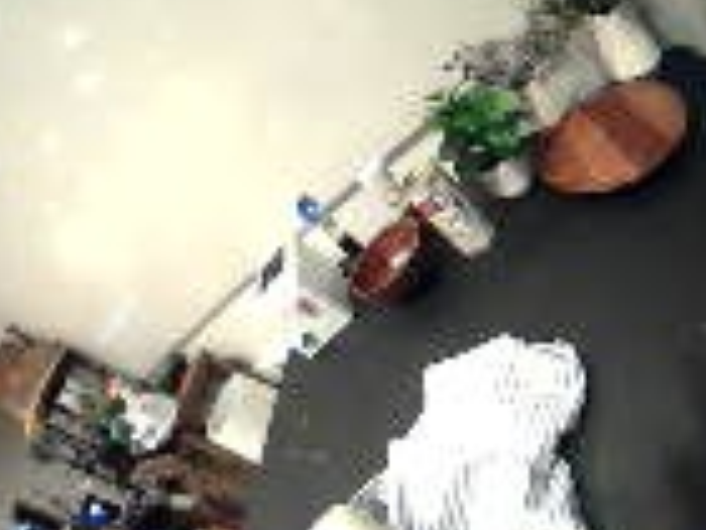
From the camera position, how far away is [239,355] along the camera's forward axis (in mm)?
1639

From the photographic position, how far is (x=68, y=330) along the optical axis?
68.49 inches

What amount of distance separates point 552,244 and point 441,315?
0.220 m

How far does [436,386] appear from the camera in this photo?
0.454 metres

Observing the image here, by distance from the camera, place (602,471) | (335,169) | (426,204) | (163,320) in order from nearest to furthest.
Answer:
1. (602,471)
2. (426,204)
3. (335,169)
4. (163,320)

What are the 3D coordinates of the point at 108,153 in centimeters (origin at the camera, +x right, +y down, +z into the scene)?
(-72.6, -35.2, 100.6)

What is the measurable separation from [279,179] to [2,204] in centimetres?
122.1

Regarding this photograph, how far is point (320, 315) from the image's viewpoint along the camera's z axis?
0.847 m

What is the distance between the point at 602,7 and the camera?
1.640 feet

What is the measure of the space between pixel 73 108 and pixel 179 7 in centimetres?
46.6

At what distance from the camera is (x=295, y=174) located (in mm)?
997

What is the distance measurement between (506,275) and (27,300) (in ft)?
7.282

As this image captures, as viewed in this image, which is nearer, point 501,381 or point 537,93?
point 501,381

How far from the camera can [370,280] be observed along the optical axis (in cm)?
80.8

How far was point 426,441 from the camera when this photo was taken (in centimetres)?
40.9

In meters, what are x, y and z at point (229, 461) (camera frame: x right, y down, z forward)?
(-0.503, 0.787, 1.361)

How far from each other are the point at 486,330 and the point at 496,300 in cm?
5.4

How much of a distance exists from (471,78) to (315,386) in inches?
28.20

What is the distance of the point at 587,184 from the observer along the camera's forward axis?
1.696 ft

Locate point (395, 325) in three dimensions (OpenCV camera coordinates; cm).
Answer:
(8.5, 11.8, 73.7)

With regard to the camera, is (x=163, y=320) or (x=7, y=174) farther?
(x=163, y=320)

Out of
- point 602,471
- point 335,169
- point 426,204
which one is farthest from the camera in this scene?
point 335,169

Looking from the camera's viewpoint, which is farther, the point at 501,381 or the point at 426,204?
the point at 426,204
